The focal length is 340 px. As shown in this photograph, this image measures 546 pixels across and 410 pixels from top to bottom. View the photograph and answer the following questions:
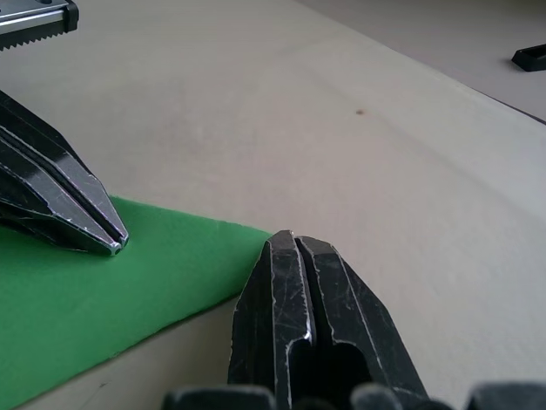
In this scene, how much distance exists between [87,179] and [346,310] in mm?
82

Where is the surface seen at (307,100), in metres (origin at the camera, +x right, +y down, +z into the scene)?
(0.017, -0.051, 0.167)

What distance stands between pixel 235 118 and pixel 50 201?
86 mm

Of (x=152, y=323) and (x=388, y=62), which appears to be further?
(x=388, y=62)

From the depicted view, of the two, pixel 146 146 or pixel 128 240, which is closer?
pixel 128 240

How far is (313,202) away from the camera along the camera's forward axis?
0.122 metres

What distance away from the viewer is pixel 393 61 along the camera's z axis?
196 millimetres

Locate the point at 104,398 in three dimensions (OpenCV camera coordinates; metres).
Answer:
(-0.040, 0.046, 0.080)

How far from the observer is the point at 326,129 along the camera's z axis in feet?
0.499

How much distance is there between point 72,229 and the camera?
93 millimetres

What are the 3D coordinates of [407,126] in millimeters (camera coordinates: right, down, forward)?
(62, -36, 155)

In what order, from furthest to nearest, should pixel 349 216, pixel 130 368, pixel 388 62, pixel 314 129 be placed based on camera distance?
pixel 388 62 → pixel 314 129 → pixel 349 216 → pixel 130 368

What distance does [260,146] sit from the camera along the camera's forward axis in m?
0.142

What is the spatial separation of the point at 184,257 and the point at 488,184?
0.115m

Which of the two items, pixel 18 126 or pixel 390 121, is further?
pixel 390 121

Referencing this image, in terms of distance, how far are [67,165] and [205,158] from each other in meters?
0.050

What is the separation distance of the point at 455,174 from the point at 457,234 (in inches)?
1.20

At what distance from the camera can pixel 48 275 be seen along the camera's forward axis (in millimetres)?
96

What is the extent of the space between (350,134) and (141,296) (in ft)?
0.346

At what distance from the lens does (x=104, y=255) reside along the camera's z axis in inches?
3.85

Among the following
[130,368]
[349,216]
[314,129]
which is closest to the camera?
[130,368]

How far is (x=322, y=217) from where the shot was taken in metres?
0.117

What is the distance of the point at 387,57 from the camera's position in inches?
7.87
